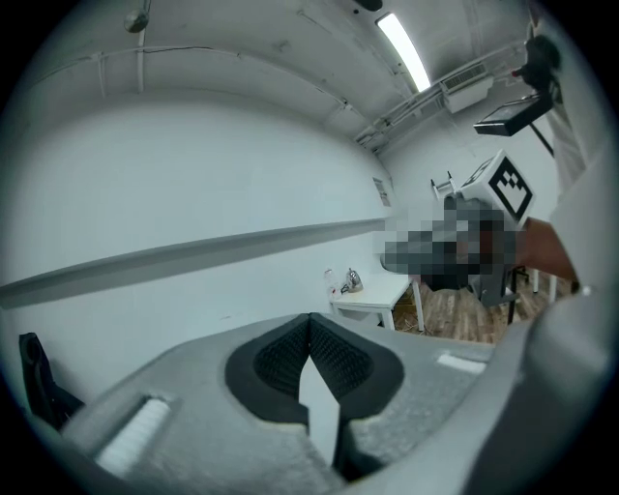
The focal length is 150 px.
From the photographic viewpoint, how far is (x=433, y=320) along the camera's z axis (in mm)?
1347

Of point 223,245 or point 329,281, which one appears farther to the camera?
point 329,281

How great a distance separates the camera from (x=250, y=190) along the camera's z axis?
3.036 ft

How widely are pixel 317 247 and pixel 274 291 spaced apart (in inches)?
22.44

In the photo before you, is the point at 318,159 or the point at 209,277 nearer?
the point at 209,277

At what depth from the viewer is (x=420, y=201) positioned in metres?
2.41

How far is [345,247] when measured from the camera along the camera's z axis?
5.260 ft

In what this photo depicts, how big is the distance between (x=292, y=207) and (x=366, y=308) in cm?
96.1

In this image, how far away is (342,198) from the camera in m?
1.54

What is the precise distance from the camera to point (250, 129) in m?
1.03

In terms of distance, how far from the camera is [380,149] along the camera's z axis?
2.64 metres

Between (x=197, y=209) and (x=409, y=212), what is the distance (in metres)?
3.31

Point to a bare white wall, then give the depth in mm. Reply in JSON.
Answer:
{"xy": [193, 174], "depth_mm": 707}

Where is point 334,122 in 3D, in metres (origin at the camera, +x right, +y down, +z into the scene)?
(0.351, -1.783, 1.762)

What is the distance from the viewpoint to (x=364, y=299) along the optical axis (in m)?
1.09

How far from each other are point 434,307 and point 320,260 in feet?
5.95

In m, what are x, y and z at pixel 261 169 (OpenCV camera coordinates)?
(-0.371, -0.568, 1.018)

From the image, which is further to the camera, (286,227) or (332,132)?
(332,132)
